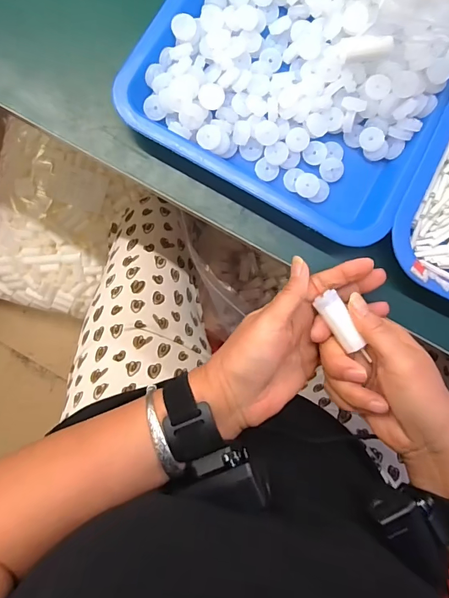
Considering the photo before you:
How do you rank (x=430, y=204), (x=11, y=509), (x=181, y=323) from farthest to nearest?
(x=181, y=323) → (x=430, y=204) → (x=11, y=509)

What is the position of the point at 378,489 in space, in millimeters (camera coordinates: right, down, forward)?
(118, 143, 323)

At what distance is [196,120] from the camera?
1.041 feet

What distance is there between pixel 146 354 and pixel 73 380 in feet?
0.336

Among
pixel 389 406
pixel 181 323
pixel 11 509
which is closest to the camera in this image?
pixel 11 509

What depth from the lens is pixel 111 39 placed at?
0.359 meters

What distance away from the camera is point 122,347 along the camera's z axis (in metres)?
0.502

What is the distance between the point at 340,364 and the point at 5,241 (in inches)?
32.40

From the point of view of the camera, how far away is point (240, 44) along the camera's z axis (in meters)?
0.322

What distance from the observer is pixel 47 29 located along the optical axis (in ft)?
1.148

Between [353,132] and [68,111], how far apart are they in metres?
0.264

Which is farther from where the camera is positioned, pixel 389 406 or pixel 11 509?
pixel 389 406

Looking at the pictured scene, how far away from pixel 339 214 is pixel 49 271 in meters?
0.727

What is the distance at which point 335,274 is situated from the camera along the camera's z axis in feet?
1.031

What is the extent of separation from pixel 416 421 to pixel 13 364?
108.1 cm

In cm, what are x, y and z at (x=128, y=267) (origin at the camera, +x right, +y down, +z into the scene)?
(-13.1, -4.6, 54.3)

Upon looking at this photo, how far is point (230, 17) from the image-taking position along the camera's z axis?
0.323m

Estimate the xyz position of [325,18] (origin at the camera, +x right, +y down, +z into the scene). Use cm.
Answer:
(9.1, -25.2, 32.1)

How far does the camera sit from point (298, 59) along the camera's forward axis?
0.336 m

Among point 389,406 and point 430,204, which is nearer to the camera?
point 389,406

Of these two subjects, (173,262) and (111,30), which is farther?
(173,262)

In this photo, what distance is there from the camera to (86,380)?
505mm

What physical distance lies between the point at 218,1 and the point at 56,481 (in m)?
0.402
